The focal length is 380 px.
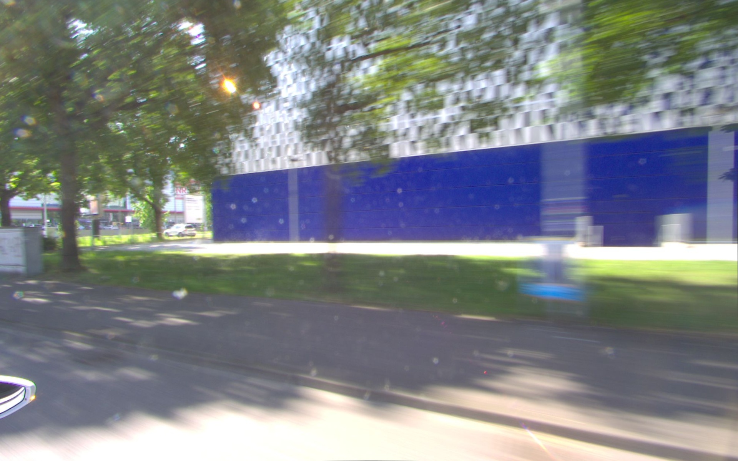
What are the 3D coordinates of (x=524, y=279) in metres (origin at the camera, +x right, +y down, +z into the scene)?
(3.77, 0.99, 9.19)

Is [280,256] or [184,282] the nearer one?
[184,282]

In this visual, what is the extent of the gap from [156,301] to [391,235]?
51.8ft

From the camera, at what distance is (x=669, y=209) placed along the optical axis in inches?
662

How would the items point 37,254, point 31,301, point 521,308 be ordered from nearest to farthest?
point 521,308, point 31,301, point 37,254

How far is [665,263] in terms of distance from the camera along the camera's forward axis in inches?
400

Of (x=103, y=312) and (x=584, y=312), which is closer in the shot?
(x=584, y=312)

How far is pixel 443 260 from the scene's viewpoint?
12099mm

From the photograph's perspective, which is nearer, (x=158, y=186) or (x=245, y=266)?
(x=245, y=266)

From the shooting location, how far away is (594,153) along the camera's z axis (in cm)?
1799

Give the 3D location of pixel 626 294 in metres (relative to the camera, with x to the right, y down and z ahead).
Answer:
(4.94, 1.06, 7.26)

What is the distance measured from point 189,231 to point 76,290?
35843 mm

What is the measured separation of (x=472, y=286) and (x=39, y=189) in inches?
1328

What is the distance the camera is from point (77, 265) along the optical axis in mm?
12362

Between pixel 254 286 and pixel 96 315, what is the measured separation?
11.0ft

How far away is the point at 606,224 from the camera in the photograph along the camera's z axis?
1786 cm

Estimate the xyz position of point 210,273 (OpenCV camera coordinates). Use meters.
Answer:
(-5.14, 1.11, 12.20)

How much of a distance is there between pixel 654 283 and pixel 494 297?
3.96 metres

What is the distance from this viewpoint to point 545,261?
5.63 m

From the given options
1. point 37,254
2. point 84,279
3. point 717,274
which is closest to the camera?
point 717,274

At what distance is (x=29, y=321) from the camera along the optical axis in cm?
638

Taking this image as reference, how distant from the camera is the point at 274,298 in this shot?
8031 millimetres

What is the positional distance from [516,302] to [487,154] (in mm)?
14780
